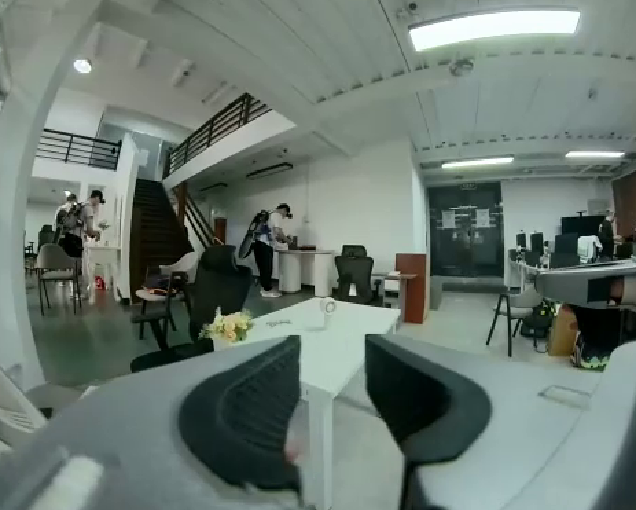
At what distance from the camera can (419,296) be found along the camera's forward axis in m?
2.73

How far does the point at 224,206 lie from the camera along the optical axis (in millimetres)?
5317

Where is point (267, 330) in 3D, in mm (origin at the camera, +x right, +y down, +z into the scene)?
(-225, 335, 891)

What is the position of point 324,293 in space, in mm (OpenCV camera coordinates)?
(106, 605, 3239)

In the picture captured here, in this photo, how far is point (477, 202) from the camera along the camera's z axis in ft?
14.01

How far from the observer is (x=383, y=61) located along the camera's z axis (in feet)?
4.71

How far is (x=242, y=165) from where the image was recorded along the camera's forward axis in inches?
160.68

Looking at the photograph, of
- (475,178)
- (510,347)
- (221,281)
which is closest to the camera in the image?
(221,281)

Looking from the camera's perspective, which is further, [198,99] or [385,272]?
[198,99]

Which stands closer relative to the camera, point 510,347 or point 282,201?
point 510,347

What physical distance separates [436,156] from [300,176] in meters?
2.62

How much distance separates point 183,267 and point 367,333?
5.296 feet

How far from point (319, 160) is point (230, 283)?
317.1cm

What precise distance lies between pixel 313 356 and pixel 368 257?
2029mm

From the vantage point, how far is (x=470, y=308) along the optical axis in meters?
3.06

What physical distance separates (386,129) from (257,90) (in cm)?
199.6

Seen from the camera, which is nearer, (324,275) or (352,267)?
(352,267)

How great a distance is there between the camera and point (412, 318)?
9.066 feet

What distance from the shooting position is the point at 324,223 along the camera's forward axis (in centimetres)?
367.2

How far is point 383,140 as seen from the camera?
9.799ft

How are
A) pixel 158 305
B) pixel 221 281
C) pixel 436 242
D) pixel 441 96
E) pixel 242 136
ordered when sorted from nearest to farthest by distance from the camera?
pixel 221 281 < pixel 441 96 < pixel 158 305 < pixel 242 136 < pixel 436 242

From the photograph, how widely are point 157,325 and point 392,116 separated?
331.0 cm

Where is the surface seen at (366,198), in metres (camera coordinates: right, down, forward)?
(0.781, -0.914, 3.230)
